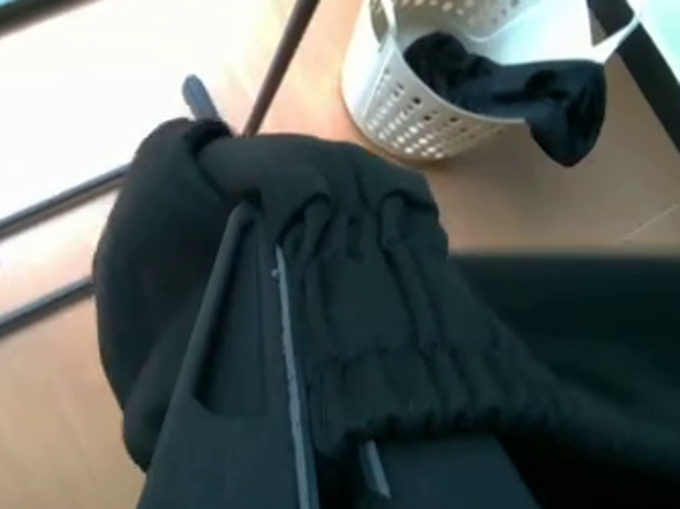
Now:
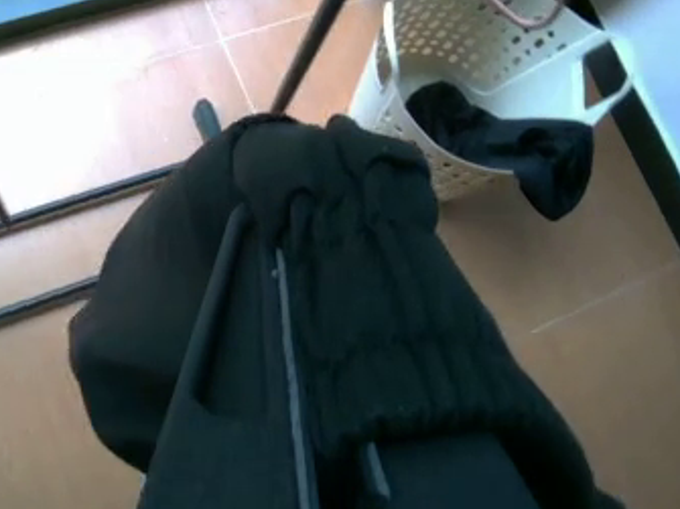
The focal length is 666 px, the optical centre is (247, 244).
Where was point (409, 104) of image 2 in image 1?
[407, 59]
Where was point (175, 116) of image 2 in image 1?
[164, 96]
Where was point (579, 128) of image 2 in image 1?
[589, 67]
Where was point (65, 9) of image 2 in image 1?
out of view
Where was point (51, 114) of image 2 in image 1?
[35, 106]
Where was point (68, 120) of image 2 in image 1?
[52, 111]
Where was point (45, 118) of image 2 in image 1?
[29, 111]
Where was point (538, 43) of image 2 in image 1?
out of view
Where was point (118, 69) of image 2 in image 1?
[100, 52]
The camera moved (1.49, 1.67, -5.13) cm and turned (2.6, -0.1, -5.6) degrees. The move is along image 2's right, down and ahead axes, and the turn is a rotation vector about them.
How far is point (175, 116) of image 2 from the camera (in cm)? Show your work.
Match in image 1: (164, 96)
Lens distortion: small
Without the rotation = (164, 96) rotated by (-2.6, 0.1, 5.6) degrees = (179, 120)
Shift in x = 179 - 175 = 4 px, too small to triangulate
Depth: about 139.3 cm
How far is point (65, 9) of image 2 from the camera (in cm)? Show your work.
Match in image 1: out of view, so can't triangulate
Depth: about 136.2 cm
